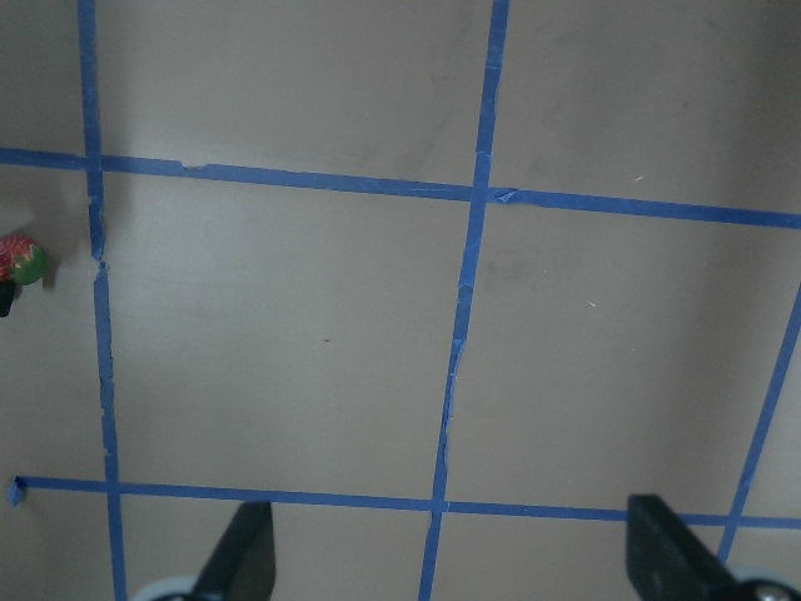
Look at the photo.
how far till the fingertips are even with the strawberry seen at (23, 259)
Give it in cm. 19.7cm ahead.
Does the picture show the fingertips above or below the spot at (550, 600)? The fingertips appear above the spot at (550, 600) in the picture.
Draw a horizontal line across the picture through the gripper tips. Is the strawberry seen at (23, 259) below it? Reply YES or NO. NO.
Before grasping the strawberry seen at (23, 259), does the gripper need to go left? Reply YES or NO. YES
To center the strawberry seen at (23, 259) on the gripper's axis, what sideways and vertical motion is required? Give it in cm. You'd move 24.5cm left and 6.4cm up.
